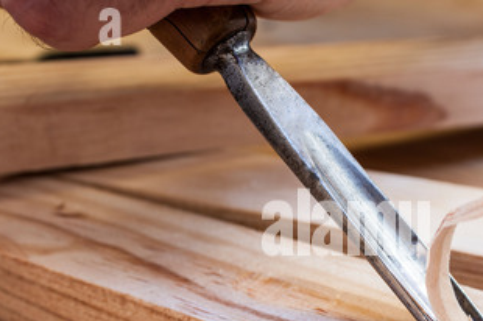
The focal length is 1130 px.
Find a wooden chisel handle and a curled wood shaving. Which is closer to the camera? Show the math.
Wooden chisel handle: at (201, 31), depth ≈ 34.4 cm
Curled wood shaving: at (441, 262), depth ≈ 30.6 cm
Compare the depths: 30.6 < 34.4
Closer: curled wood shaving
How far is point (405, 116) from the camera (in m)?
0.497
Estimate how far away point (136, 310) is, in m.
0.352
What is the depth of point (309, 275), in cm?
36.2
